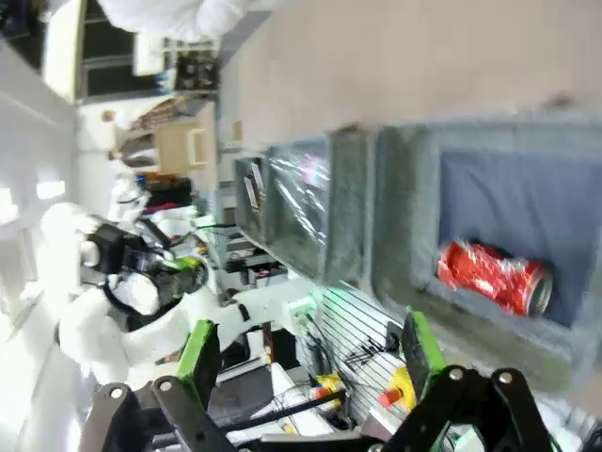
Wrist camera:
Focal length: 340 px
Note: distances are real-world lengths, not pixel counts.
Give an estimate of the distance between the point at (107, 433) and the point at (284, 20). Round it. About 84 cm apart.
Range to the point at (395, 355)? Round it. Looks like 73 cm.
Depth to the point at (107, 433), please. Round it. Estimated at 7 cm.
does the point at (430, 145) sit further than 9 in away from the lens yes
